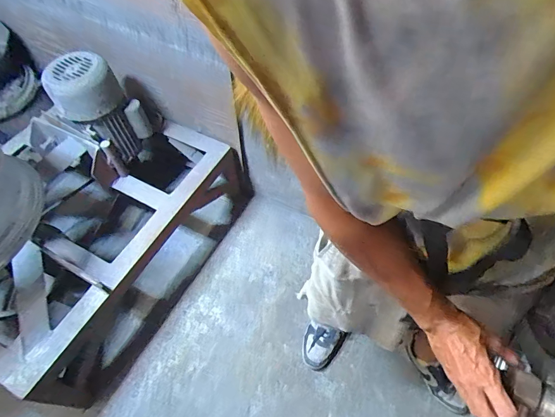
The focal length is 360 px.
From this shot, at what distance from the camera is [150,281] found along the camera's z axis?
4.247 ft

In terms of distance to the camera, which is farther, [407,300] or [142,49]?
[142,49]

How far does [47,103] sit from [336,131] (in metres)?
1.433

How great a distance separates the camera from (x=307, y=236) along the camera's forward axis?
55.97 inches

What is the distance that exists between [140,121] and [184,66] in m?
0.271

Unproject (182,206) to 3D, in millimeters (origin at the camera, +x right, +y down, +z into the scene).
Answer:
(-307, -5, 1165)

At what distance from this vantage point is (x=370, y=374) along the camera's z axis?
1.144m

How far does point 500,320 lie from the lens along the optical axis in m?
0.622

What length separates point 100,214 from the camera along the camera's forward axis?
1.486 meters

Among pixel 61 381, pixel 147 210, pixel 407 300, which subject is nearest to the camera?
pixel 407 300

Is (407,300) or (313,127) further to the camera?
(407,300)

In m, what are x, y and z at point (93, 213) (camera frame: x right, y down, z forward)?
(-0.733, 0.022, 1.446)

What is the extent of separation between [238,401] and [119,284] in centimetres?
51.9

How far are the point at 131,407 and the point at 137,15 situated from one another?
3.780 feet

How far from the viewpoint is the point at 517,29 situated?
0.584 feet

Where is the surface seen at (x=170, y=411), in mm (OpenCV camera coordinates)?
(-328, 622, 1103)

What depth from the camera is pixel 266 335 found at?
1234mm

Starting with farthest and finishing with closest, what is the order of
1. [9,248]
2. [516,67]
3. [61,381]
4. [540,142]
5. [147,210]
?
[147,210], [61,381], [9,248], [540,142], [516,67]

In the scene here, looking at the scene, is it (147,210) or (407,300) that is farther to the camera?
(147,210)

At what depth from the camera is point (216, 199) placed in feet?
4.662

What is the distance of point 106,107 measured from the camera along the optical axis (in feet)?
3.562

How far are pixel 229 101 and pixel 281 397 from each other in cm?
96.1

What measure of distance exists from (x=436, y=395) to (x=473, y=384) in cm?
73.8
